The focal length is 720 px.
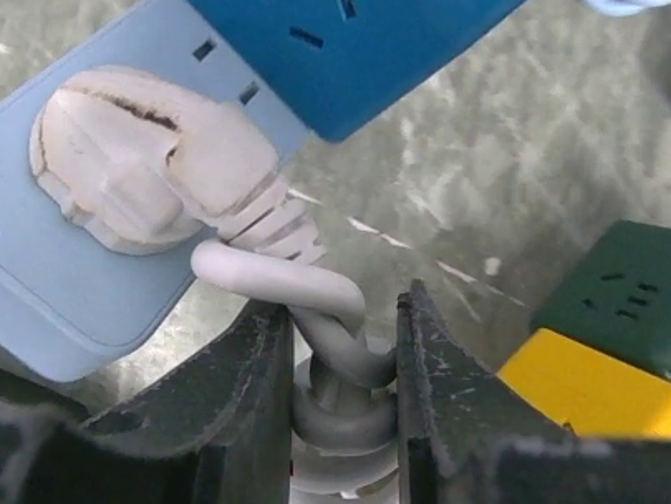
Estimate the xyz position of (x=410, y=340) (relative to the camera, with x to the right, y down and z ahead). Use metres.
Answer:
(0.011, 0.013, 0.107)

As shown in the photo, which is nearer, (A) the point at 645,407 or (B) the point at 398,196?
(A) the point at 645,407

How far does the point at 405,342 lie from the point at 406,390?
19mm

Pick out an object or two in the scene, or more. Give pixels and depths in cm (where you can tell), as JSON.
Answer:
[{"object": "grey-beige cord", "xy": [323, 312]}, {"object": "yellow cube", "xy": [588, 387], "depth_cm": 20.8}, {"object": "plug", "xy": [141, 163], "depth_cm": 12.0}, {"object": "green cube", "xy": [663, 295], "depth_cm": 22.3}]

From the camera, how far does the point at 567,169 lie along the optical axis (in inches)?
11.22

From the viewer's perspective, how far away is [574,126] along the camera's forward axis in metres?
0.28

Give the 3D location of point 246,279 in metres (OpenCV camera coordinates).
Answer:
(-0.014, 0.004, 0.112)

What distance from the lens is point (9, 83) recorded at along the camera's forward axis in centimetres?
25.1

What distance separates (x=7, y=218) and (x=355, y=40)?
0.07 metres

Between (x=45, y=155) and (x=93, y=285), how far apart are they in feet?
0.08

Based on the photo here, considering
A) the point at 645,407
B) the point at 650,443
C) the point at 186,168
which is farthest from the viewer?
the point at 645,407

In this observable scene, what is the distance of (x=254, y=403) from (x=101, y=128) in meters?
0.06

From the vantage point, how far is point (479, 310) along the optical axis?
0.29 m

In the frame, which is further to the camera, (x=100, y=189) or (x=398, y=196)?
(x=398, y=196)

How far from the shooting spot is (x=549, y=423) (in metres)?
0.08

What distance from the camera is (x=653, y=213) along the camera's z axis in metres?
0.29

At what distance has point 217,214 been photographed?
0.12 meters

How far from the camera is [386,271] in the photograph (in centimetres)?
28.2
